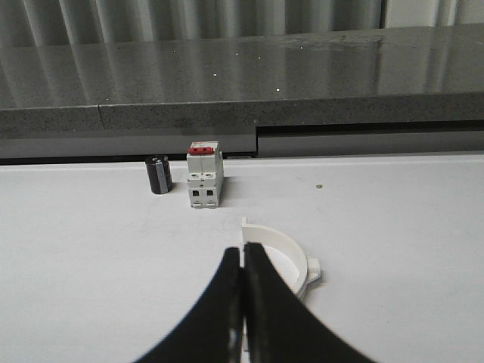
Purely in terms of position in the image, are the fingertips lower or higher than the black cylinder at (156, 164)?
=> lower
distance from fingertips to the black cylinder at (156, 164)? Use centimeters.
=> 38.8
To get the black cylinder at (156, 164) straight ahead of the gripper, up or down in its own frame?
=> down
